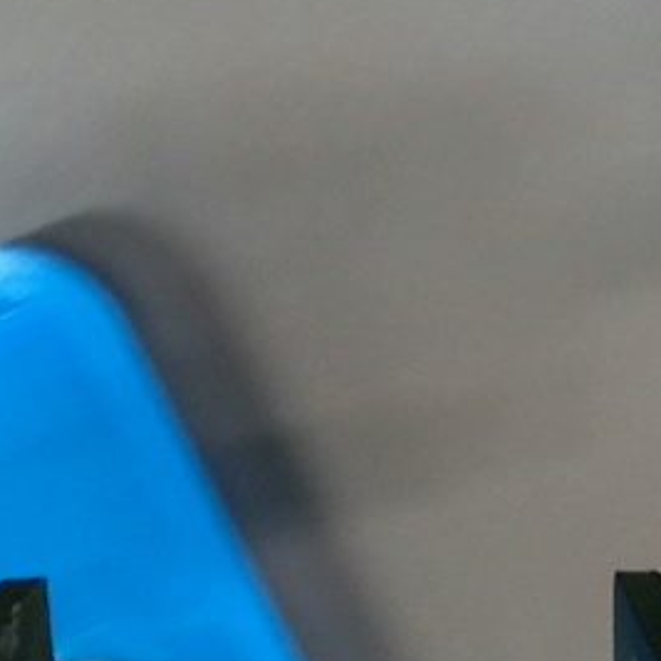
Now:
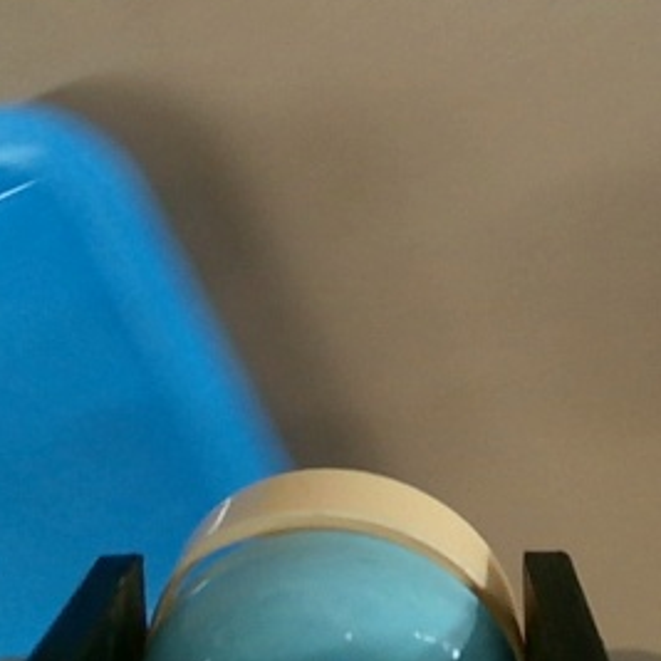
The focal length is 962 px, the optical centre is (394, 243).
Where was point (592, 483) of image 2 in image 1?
[549, 592]
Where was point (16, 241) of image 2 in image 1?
[19, 354]
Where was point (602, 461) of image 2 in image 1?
[558, 572]
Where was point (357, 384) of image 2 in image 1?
[327, 492]
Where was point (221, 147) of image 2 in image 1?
[203, 276]
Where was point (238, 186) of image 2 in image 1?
[218, 311]
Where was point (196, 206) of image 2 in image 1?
[180, 327]
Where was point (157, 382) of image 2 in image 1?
[144, 482]
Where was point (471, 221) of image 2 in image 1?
[432, 348]
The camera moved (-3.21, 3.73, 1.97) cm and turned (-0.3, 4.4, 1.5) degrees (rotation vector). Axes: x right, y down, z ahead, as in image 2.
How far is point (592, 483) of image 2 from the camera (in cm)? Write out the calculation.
Match in image 1: (549, 592)
Lens distortion: small
With the camera's turn undone = (549, 592) rotated by (0.3, -4.4, -1.5) degrees = (483, 580)
Disparity in x = 483 - 592 = -109 px
Pixels from centre = 483 - 394 = 89 px
Depth = (focal length × move right - pixels from centre × move ahead) / disparity = (962 × (-3.21) - 89 × 1.97) / (-109) = (-3088.02 - 175.33) / (-109) = -3263.35 / (-109) = 29.9 cm
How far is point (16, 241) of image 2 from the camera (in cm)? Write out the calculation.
Match in image 1: (19, 354)
Lens distortion: small
With the camera's turn undone = (19, 354) rotated by (0.3, -4.4, -1.5) degrees = (-66, 364)
Disparity in y = 364 - 241 = 123 px
Pixels from centre = 364 - 243 = 121 px
Depth = (focal length × move down - pixels from centre × move ahead) / disparity = (962 × 3.73 - 121 × 1.97) / 123 = (3588.26 - 238.37) / 123 = 3349.89 / 123 = 27.2 cm
